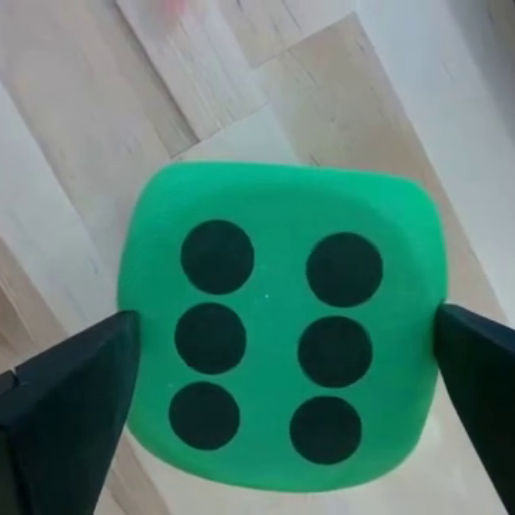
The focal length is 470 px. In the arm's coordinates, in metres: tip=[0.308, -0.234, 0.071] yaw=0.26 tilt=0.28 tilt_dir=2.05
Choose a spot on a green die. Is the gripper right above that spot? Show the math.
Green die: at (282, 273)
Where the gripper would land: (297, 335)
Gap right in the picture ≈ -0.004 m
Gap up in the picture ≈ 0.015 m
Picture right, in the arm's axes = (cos(yaw), sin(yaw)) = (cos(0.26), sin(0.26)) = (0.966, 0.257)
Picture up, in the arm's axes = (-sin(yaw), cos(yaw)) = (-0.257, 0.966)
Move = gap right * picture right + gap up * picture up = -0.004 * (0.966, 0.257) + 0.015 * (-0.257, 0.966) = (-0.008, 0.013) m
Goal = tip + move = (0.308, -0.234) + (-0.008, 0.013) = (0.300, -0.221) m
Length of the move = sqrt((-0.008)^2 + 0.013^2) = 0.015 m
Lined up (within 0.02 m)? 0.015 < 0.02, so yes
